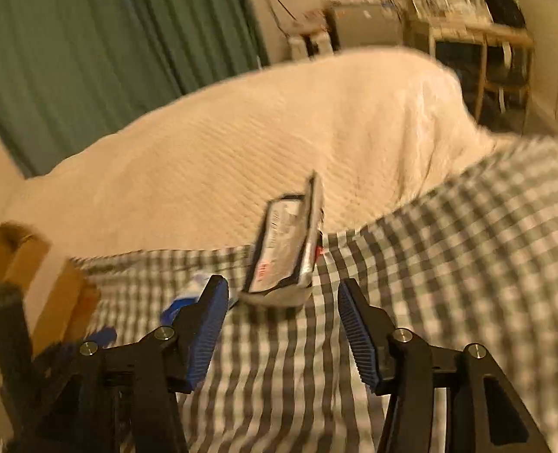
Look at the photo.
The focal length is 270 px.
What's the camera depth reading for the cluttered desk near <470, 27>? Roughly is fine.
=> Approximately 0.86m.
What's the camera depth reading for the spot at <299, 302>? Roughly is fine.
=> Approximately 0.21m.
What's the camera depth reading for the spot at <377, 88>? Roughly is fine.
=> Approximately 0.34m.
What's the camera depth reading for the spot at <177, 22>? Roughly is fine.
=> Approximately 1.52m.
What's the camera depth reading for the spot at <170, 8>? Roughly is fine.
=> Approximately 1.42m.
